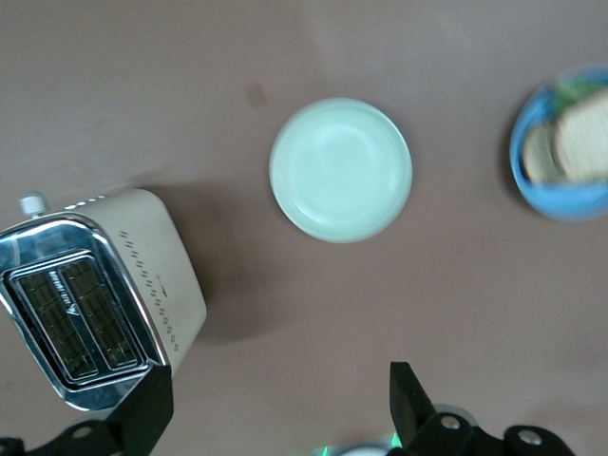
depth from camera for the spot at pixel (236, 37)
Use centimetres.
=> Approximately 49.9 centimetres.
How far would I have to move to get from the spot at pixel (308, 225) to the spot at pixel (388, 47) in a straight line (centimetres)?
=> Approximately 27.2 centimetres.
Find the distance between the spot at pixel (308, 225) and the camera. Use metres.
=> Approximately 0.555 metres.
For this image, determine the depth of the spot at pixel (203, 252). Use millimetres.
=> Approximately 586 millimetres.
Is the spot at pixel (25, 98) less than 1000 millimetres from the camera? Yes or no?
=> Yes.
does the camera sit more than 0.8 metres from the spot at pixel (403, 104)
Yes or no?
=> No.
